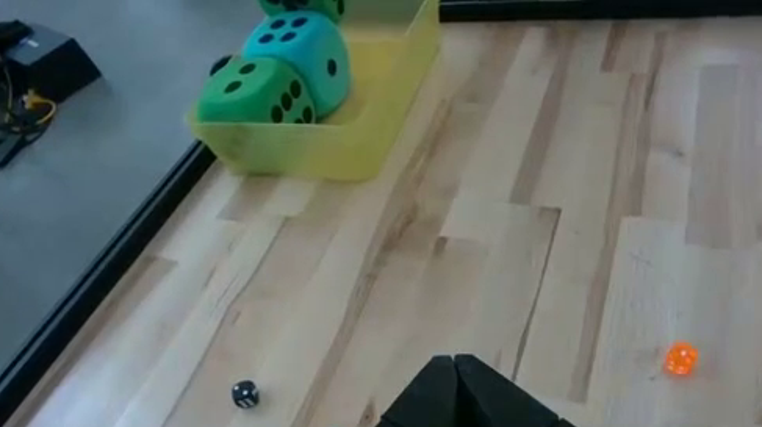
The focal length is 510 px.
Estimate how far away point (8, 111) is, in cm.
271.7
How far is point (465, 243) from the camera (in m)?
0.392
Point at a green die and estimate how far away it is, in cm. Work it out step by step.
Pixel: (255, 93)
Edges: (204, 90), (307, 90)
Size in pixels = 307 - 204 = 103 px
True size ~ 9.2 cm
Depth = focal length * true size / size in pixels = 510 * 9.2 / 103 = 45.6 cm
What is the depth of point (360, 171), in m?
0.452
